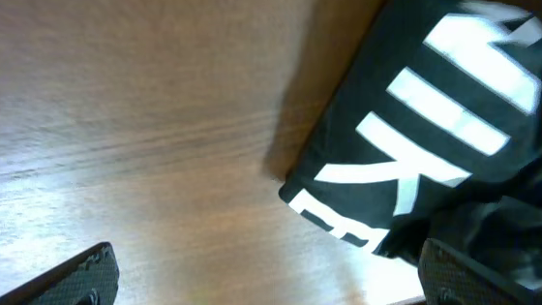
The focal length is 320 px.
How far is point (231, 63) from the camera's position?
190mm

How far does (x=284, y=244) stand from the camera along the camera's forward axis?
0.304 meters

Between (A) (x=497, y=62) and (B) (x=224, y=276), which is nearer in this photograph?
(A) (x=497, y=62)

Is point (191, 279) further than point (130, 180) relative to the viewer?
Yes

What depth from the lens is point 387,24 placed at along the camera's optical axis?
16.6cm

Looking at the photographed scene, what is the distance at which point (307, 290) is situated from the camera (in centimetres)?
36.5

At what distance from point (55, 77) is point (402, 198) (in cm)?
22.5

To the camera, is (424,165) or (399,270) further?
(399,270)

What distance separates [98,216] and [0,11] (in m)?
0.144

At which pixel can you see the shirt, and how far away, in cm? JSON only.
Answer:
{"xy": [464, 117], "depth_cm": 17.0}

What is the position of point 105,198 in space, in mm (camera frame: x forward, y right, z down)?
(226, -120, 33)

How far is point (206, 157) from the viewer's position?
22.6cm

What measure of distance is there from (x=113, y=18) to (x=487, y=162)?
0.746ft

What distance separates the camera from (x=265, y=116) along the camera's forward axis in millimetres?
217

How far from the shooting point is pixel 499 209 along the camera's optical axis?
0.698 feet

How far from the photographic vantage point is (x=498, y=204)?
21.1 cm

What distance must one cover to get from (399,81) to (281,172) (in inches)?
4.56

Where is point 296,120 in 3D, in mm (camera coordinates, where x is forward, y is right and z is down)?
(224, 18, -23)
